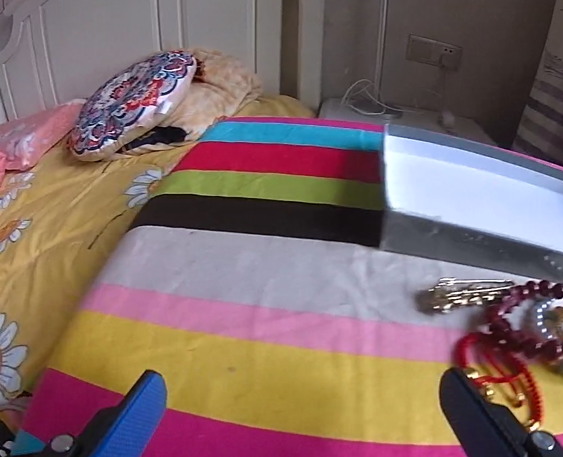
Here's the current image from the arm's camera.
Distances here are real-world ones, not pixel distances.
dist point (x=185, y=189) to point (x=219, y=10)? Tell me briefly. Somewhere around 34.0 inches.
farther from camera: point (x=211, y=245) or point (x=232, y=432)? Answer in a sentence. Point (x=211, y=245) is more distant.
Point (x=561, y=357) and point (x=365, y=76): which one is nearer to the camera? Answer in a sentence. It's point (x=561, y=357).
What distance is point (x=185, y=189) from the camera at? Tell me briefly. Looks like 11.3 inches.
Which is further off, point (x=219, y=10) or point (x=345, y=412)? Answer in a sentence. Point (x=219, y=10) is more distant.
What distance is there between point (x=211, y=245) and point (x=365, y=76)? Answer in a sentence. My estimate is 36.0 inches.
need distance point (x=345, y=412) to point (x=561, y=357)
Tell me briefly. Looks like 4.8 inches.
